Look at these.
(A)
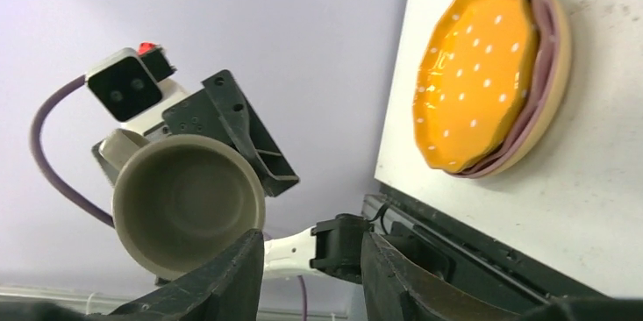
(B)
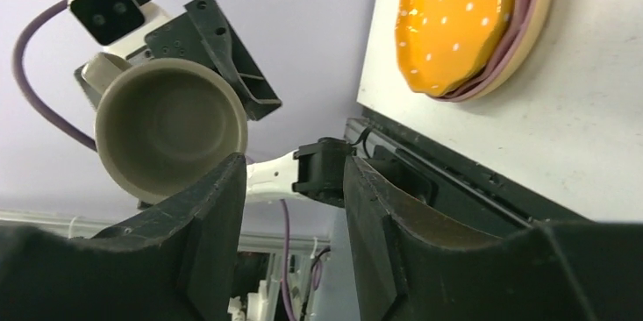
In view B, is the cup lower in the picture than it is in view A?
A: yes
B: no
B
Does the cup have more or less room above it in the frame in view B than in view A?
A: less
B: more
A
